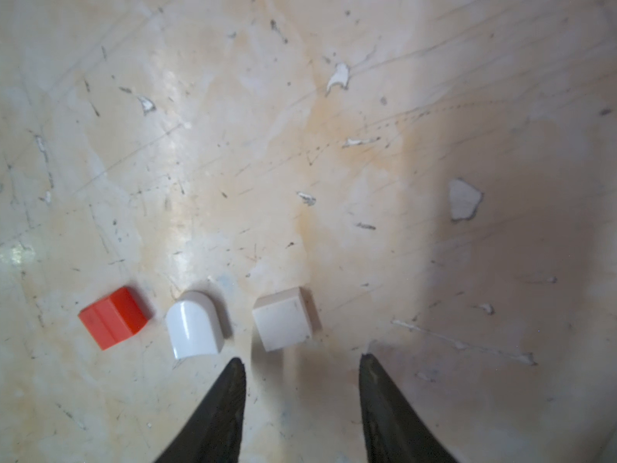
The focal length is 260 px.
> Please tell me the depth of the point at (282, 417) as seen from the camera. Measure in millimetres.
Roughly 112 millimeters
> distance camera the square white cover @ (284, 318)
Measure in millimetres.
Roughly 92 millimeters
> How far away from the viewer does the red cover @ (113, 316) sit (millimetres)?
Roughly 92 millimeters
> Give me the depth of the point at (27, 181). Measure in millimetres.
Roughly 88 millimeters
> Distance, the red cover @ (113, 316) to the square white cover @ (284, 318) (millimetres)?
Roughly 61 millimeters
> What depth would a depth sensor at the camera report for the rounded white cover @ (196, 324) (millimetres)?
Roughly 93 millimeters
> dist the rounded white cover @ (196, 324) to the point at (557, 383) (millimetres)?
Roughly 141 millimeters
